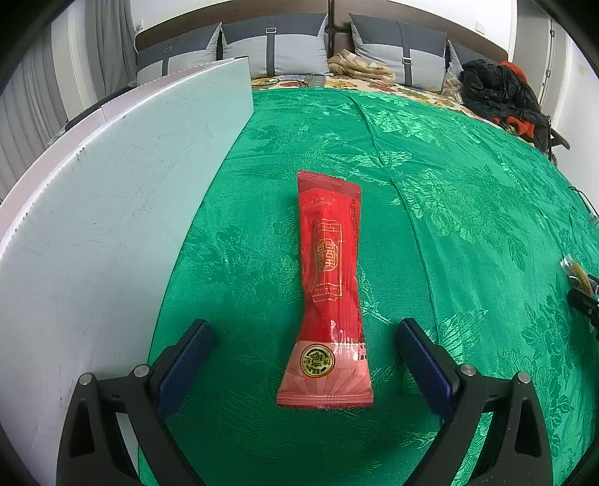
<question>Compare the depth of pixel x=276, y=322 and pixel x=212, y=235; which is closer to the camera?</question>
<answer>pixel x=276, y=322</answer>
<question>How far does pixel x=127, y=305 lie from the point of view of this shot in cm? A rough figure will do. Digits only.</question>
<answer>9</answer>
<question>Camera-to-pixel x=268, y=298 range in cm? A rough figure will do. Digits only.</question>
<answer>13</answer>
